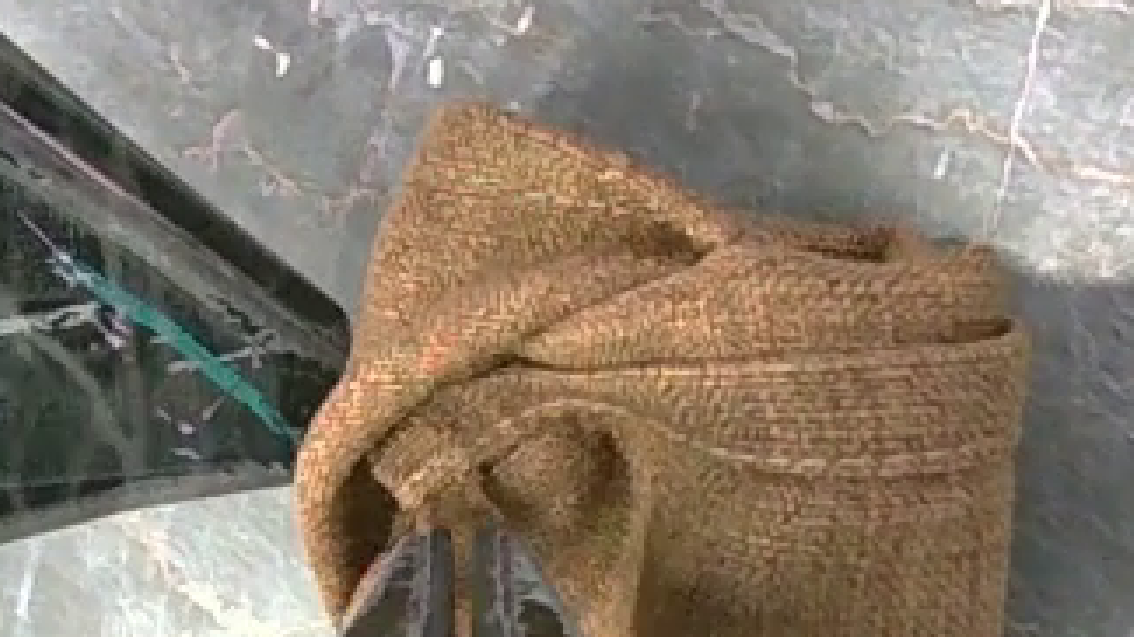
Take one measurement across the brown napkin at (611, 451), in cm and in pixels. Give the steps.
Actual span ~ 6.5 cm
Opposite edges: (349, 376), (1005, 566)
Span in pixels = sqrt((1005 - 349)**2 + (566 - 376)**2) = 683 px
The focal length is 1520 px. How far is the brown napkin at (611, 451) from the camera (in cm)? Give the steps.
Depth = focal length * actual span / span in pixels = 1520 * 6.5 / 683 = 14.5 cm
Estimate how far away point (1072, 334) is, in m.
0.145
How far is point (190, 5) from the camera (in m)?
0.237
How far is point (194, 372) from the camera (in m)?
0.166
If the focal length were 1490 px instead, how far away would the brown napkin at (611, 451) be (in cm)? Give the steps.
Depth = focal length * actual span / span in pixels = 1490 * 6.5 / 683 = 14.2 cm
